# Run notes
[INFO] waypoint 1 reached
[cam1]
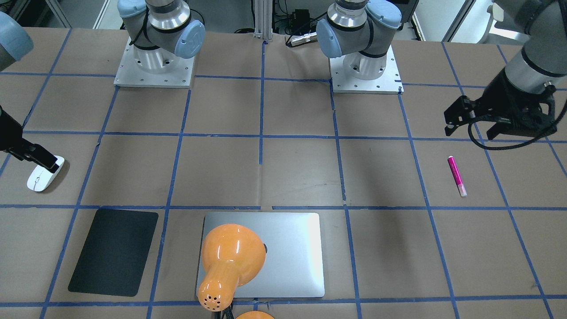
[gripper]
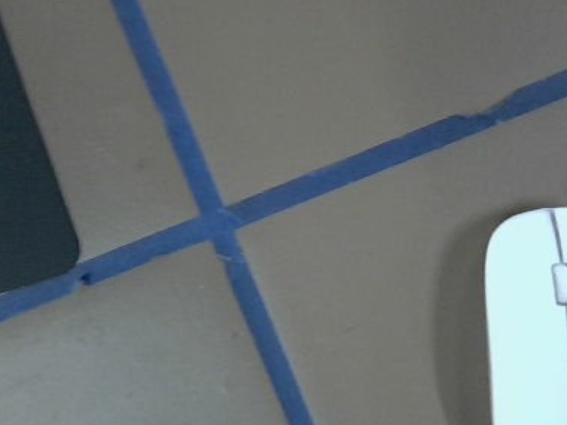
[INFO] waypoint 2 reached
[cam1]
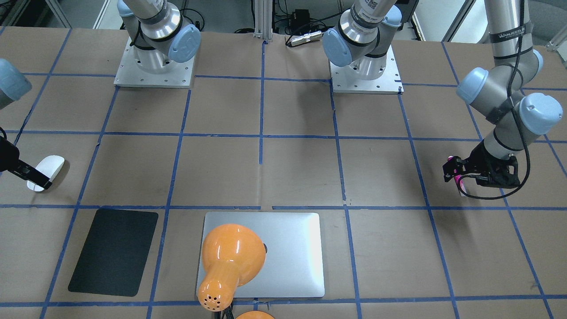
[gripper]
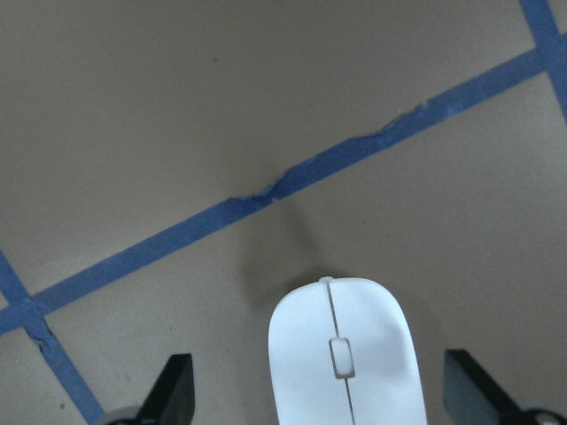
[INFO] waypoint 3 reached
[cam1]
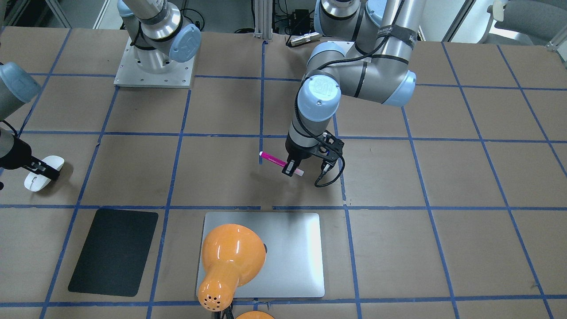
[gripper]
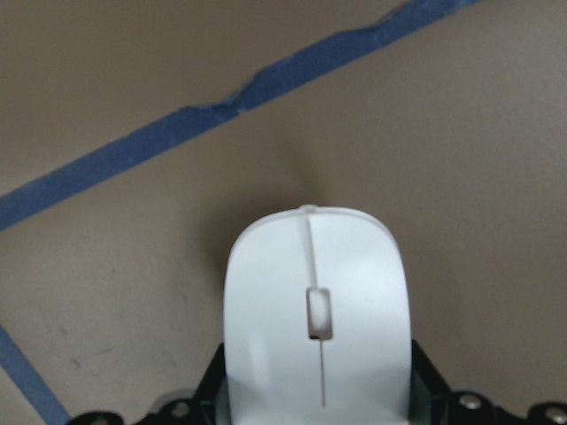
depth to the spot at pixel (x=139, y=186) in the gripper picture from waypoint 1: 10.7 in
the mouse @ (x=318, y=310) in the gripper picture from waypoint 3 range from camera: 5.3 in
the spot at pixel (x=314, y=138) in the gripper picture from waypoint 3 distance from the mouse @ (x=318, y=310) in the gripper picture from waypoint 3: 2.2 in
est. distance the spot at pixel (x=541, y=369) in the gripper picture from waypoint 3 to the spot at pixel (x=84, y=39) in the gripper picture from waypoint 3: 8.3 in
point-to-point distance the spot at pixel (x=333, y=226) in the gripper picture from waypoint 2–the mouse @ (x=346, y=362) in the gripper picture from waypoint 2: 2.1 in
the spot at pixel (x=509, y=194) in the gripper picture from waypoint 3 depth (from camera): 5.8 in
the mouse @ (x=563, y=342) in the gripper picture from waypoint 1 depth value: 9.9 in
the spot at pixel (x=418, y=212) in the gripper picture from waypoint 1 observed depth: 10.6 in
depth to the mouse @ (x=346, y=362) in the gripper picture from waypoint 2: 6.1 in
